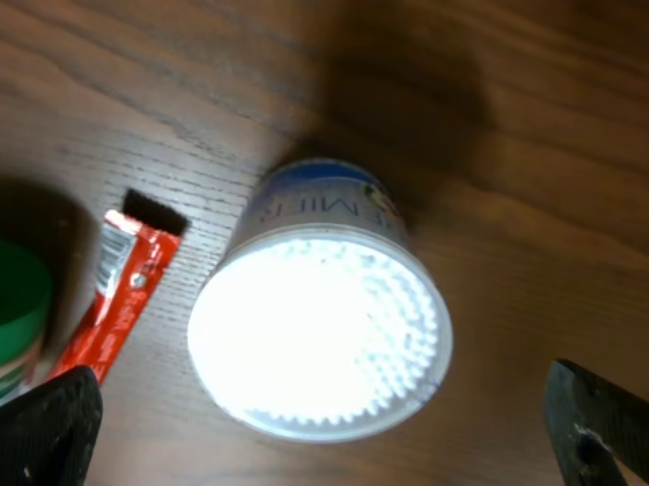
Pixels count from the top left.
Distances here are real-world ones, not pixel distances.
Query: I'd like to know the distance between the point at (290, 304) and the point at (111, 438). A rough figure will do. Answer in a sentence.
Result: The distance of the point at (290, 304) from the point at (111, 438) is about 0.22 m.
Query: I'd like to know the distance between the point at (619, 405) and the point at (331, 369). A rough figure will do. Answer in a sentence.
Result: The distance of the point at (619, 405) from the point at (331, 369) is about 0.07 m.
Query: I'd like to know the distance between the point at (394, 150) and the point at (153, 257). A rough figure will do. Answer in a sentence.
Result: The distance of the point at (394, 150) from the point at (153, 257) is about 0.12 m.
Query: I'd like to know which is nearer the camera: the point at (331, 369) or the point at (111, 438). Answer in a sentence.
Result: Between the point at (331, 369) and the point at (111, 438), the lens is nearest to the point at (331, 369).
